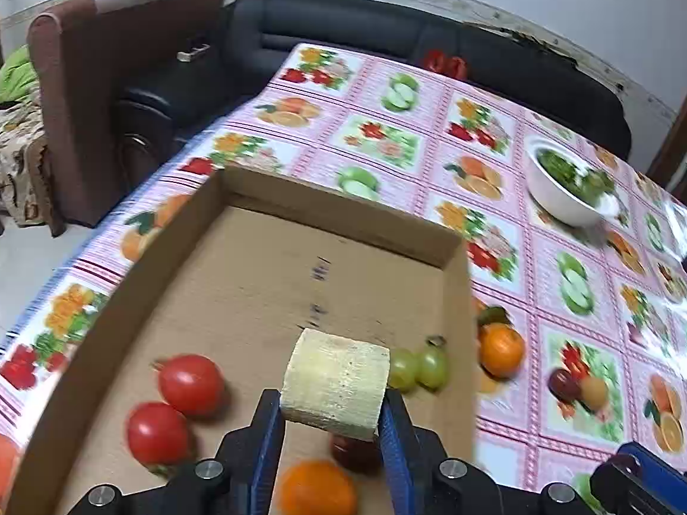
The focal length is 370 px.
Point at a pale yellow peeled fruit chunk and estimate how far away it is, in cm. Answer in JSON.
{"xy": [336, 388], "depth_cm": 10.8}
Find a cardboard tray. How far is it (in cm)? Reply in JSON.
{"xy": [348, 212], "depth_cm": 27.6}
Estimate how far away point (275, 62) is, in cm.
120.4
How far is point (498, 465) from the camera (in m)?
0.198
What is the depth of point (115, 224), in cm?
26.2
